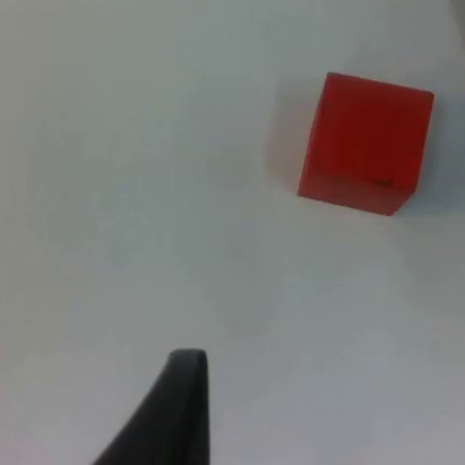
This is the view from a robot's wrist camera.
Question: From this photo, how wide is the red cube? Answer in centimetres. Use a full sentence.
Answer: The width of the red cube is 5.1 cm.

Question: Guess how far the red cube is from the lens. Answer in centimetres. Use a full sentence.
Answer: From where the picture was taken, the red cube is about 31.2 cm away.

